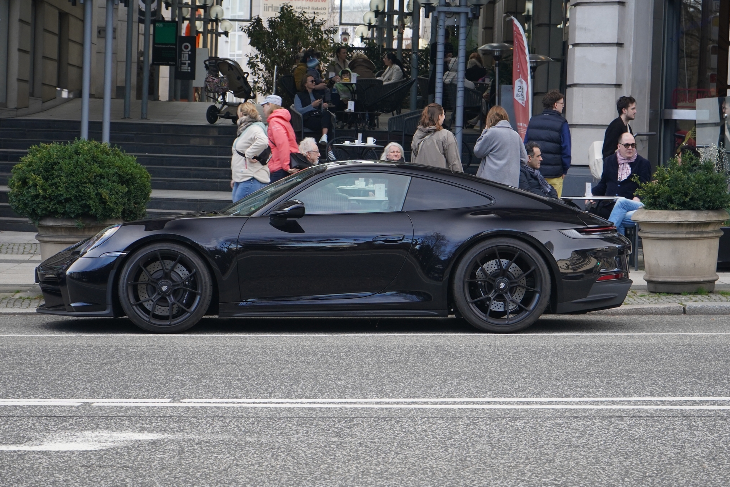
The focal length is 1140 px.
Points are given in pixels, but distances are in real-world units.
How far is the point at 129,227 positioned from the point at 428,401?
3431 millimetres

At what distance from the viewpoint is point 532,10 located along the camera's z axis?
24749 mm

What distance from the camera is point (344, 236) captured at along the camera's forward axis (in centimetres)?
846

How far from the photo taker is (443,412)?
585 cm

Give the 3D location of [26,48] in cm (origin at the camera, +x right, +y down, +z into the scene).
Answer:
(-673, -387, 2270)

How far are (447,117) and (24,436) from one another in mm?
18474

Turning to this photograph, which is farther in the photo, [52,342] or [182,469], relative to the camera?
[52,342]

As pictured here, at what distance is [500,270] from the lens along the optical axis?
8.61m

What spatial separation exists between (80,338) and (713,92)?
1161cm

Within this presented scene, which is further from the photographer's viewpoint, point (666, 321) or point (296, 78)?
point (296, 78)

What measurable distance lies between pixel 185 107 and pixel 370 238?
22032mm

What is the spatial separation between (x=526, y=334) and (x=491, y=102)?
13.7 m

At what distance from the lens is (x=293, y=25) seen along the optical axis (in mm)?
33297

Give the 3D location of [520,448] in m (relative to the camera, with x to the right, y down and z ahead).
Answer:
(0.70, 0.92, 5.14)

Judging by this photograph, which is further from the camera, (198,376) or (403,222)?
(403,222)

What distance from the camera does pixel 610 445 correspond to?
17.1 ft

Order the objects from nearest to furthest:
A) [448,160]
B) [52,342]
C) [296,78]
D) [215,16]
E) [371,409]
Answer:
[371,409], [52,342], [448,160], [296,78], [215,16]

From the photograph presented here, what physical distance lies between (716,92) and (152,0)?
47.0ft

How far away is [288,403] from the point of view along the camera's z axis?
6038 mm

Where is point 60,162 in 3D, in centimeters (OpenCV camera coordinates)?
(-275, -73, 1030)

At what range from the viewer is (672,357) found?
25.0 feet

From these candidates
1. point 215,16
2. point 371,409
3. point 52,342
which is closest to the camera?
point 371,409

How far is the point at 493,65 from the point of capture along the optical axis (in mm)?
24418
